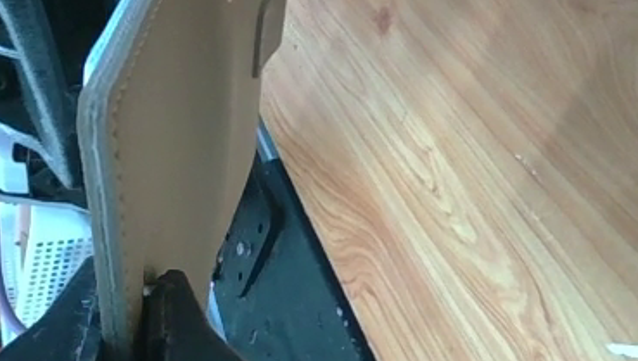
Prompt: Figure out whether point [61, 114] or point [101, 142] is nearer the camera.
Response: point [101, 142]

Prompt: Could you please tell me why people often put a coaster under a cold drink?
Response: A coaster helps protect the table from moisture that drips off the glass.

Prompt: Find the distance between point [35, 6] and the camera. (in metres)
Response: around 0.159 m

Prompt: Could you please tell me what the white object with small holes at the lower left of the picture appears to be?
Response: A white plastic basket

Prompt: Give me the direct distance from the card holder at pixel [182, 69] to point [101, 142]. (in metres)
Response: around 0.030 m

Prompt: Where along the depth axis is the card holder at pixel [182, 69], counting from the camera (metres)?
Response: around 0.125 m

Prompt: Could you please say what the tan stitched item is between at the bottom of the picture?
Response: The tan stitched item is between the black gripper fingers.

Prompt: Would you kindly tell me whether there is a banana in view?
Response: No, there is no banana in view.

